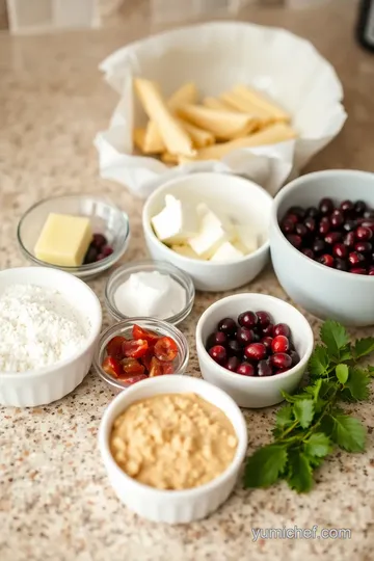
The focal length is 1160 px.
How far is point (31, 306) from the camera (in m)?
0.784
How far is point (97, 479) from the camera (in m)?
0.735
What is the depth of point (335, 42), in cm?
112.7
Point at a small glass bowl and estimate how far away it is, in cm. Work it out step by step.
Location: (78, 208)
Edges: (18, 225), (129, 232)
Size in pixels = √((129 − 18)² + (232 − 225)²) = 111 px
Physical size ≈ 8.7 cm
Distance from the camera = focal length × physical size ÷ size in pixels = 1160 × 8.7 ÷ 111 = 90.9 cm
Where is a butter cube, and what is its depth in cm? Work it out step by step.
Location: (63, 240)
Edges: (39, 259), (88, 220)
Size in pixels = √((88 − 39)² + (259 − 220)²) = 63 px
Physical size ≈ 4.6 cm
Distance from the camera = focal length × physical size ÷ size in pixels = 1160 × 4.6 ÷ 63 = 84.7 cm
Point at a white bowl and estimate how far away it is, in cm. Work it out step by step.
Location: (172, 498)
Edges: (171, 523), (174, 375)
Size in pixels = √((174 − 171)² + (523 − 375)²) = 148 px
Physical size ≈ 8.9 cm
Distance from the camera = focal length × physical size ÷ size in pixels = 1160 × 8.9 ÷ 148 = 69.8 cm
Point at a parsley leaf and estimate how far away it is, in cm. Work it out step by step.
Location: (265, 465)
Edges: (245, 486), (285, 446)
Size in pixels = √((285 − 245)² + (486 − 446)²) = 57 px
Physical size ≈ 3.5 cm
Distance from the camera = focal length × physical size ÷ size in pixels = 1160 × 3.5 ÷ 57 = 71.2 cm
